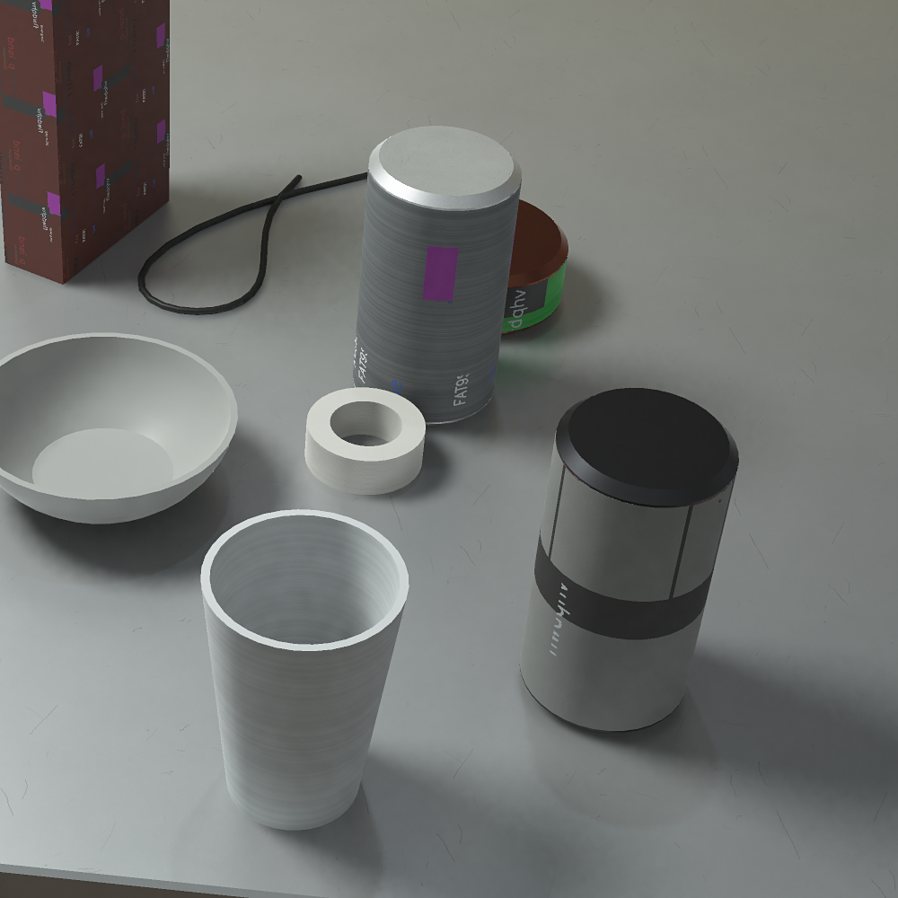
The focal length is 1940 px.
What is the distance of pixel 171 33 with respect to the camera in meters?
1.155

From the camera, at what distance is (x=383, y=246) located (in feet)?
2.721

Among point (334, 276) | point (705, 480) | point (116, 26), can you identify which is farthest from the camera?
point (334, 276)

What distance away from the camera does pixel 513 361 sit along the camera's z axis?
0.927 m

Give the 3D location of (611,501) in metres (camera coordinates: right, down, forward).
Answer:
(0.056, 0.018, 0.671)

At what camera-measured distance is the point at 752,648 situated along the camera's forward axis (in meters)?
0.787

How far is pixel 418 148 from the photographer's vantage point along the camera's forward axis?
0.834 metres

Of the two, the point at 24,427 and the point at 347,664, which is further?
the point at 24,427

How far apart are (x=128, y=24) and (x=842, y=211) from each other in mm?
403

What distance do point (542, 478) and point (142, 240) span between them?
259mm

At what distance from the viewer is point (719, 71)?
118.1cm

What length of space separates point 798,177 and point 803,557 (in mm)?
326

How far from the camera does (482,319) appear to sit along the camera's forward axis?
0.850 meters

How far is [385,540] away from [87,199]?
343 millimetres

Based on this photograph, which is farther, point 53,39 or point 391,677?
point 53,39

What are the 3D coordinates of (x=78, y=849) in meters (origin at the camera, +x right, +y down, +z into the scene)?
(-0.129, 0.140, 0.677)

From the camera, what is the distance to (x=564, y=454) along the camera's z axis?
26.89 inches

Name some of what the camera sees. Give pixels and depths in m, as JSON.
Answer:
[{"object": "can", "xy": [625, 557], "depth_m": 0.683}, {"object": "bowl", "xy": [110, 426], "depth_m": 0.854}]
